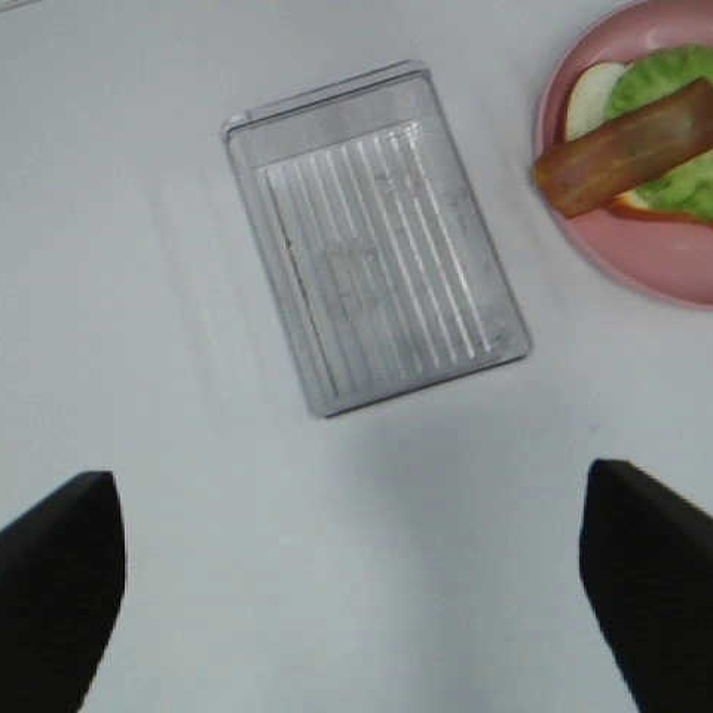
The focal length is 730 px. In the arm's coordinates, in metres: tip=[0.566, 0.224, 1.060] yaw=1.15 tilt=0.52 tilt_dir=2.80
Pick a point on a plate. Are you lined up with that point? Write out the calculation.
Plate: pixel (695, 266)
Where the gripper would land: (359, 462)
Offset right in the picture ~ 0.205 m
Offset up in the picture ~ 0.121 m
Picture right, in the arm's axes = (cos(yaw), sin(yaw)) = (cos(1.15), sin(1.15)) = (0.408, 0.913)
Picture up, in the arm's axes = (-sin(yaw), cos(yaw)) = (-0.913, 0.408)
Move = offset right * picture right + offset up * picture up = 0.205 * (0.408, 0.913) + 0.121 * (-0.913, 0.408) = (-0.027, 0.237) m
Target = tip + move = (0.566, 0.224) + (-0.027, 0.237) = (0.539, 0.461) m
Length of the move = sqrt((-0.027)**2 + 0.237**2) = 0.239 m
Lined up (within 0.02 m)? 0.239 >= 0.02, so no
